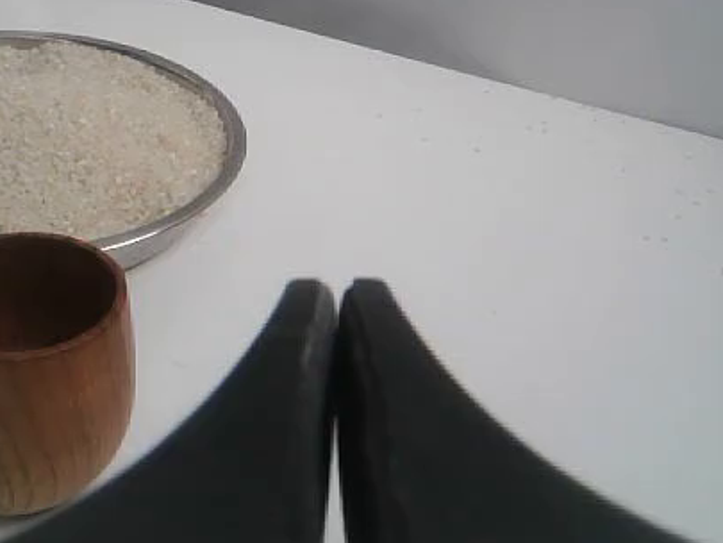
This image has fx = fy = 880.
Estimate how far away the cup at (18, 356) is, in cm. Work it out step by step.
True span ≈ 9.4 cm
Edges: (18, 233), (18, 515)
Span in the image = 515 - 233 = 282 px
Distance from the camera = focal length × true span / span in the image = 880 × 9.4 / 282 = 29.3 cm
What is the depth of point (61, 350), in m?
0.271
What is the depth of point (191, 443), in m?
0.078
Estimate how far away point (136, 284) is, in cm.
42.9
